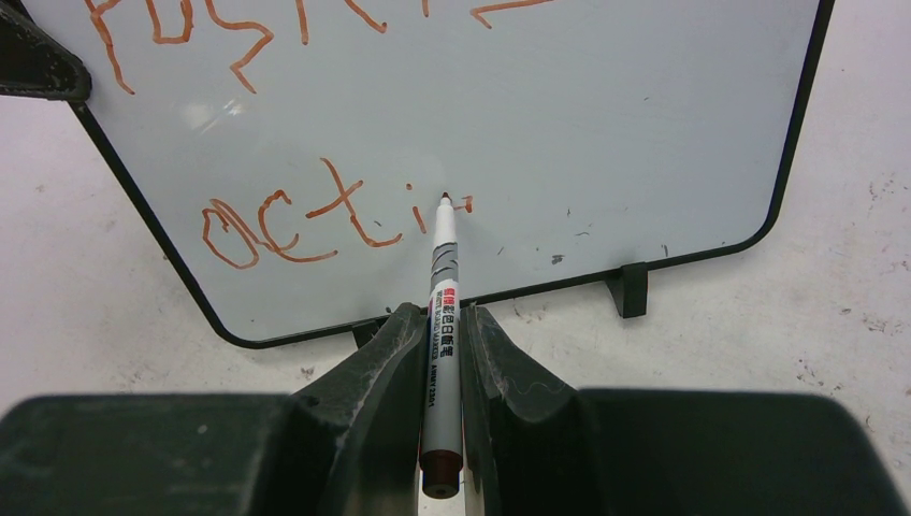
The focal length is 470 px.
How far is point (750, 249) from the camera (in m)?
0.27
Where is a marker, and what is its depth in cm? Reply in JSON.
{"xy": [440, 429], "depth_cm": 10.4}
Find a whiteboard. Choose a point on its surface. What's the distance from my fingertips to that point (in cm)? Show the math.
Where the fingertips would meet: at (442, 314), depth ≈ 14.9 cm
Whiteboard: at (590, 115), depth ≈ 20.7 cm
Ahead = object depth - fingertip depth = 20.7 - 14.9 = 5.8 cm
Right of the fingertips ≈ 6.5 cm
Down from the fingertips ≈ -8.1 cm
Distance = √(ahead² + right² + down²) = √(5.8² + 6.5² + (-8.1)²) = 11.9 cm
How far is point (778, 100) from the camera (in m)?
0.21
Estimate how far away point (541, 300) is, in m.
0.27
